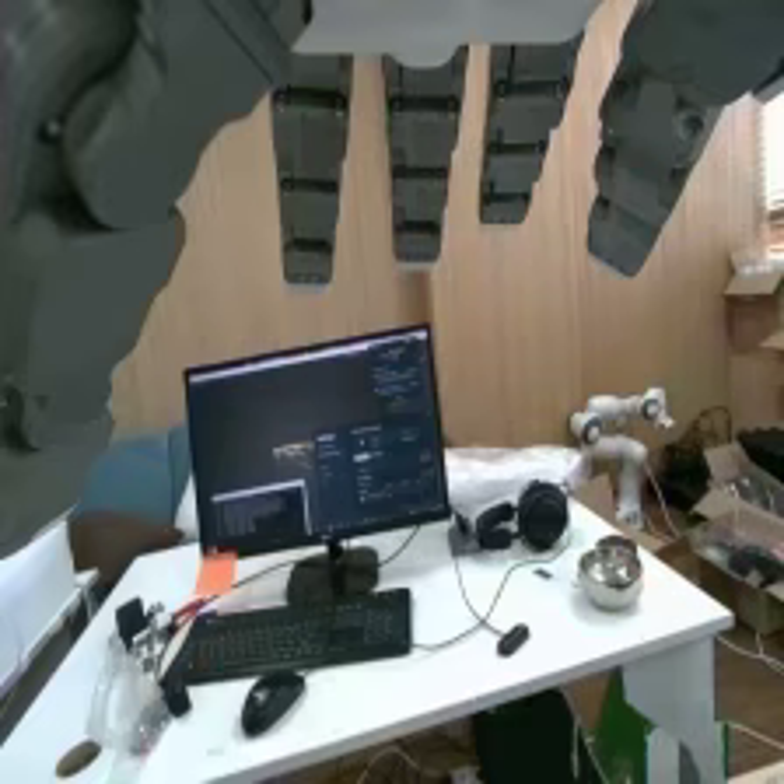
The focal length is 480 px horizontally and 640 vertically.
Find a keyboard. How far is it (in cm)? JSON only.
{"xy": [372, 628], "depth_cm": 86.3}
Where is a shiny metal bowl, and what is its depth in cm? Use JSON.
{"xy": [610, 579], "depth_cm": 84.1}
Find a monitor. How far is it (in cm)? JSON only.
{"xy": [330, 446], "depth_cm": 102.3}
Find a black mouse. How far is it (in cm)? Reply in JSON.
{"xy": [271, 698], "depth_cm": 70.7}
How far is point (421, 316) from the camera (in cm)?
275.5
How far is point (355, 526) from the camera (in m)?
1.022
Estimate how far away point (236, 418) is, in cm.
101.8
